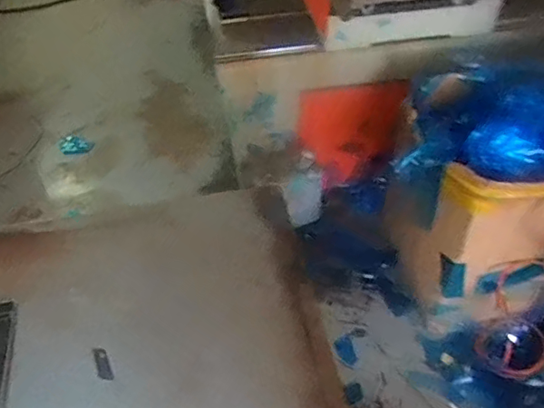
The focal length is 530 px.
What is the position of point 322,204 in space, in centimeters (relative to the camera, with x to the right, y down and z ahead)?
(16.4, 0.1, 175.8)

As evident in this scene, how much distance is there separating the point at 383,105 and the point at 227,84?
1.446 feet

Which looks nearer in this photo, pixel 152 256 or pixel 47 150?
pixel 152 256

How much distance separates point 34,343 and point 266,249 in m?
0.306

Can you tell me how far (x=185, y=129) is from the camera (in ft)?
6.902

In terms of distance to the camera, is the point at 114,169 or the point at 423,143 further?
the point at 114,169

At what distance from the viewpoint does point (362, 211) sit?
5.747 ft

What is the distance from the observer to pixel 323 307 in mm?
1554

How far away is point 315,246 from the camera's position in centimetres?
175.1

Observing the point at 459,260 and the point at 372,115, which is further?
the point at 372,115

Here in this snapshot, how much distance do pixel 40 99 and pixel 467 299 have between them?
5.480 feet

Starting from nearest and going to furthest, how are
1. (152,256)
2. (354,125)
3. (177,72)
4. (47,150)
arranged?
(152,256) → (354,125) → (47,150) → (177,72)

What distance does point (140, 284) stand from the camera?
0.685 metres

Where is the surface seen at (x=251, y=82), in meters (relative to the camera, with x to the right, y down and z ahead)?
(-0.058, -0.339, 1.490)

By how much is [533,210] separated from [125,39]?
186.1 cm

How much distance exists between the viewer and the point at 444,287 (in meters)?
1.317

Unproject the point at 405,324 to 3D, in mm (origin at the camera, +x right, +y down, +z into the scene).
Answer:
(361, 325, 1461)

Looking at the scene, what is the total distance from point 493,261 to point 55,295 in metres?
0.969

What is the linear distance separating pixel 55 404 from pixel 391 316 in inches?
41.95

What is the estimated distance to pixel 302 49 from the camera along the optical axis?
139.2cm

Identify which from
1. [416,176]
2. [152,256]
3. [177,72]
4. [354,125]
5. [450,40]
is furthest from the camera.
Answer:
[177,72]

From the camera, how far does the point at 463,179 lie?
1119 mm

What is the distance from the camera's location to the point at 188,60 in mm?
2431
